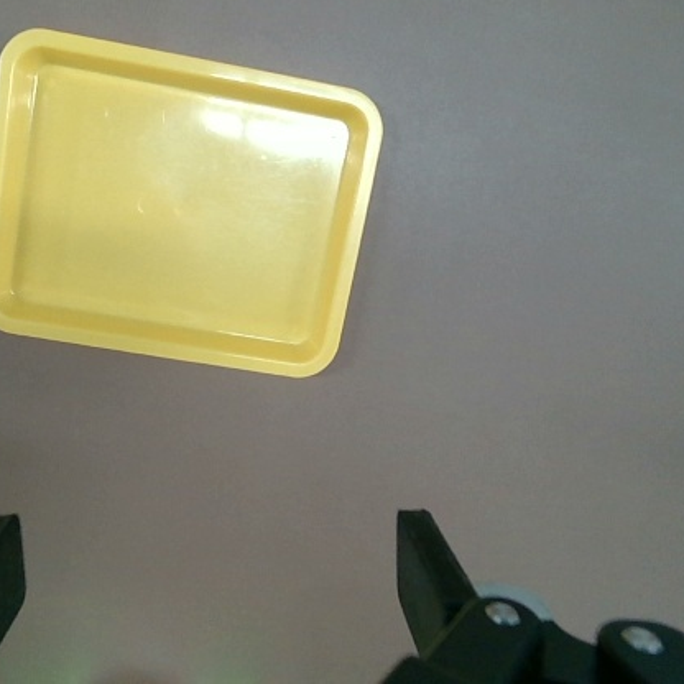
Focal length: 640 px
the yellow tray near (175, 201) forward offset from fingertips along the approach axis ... 43.7cm.
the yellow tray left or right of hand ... Left.
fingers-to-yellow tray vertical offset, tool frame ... 9.3cm up.
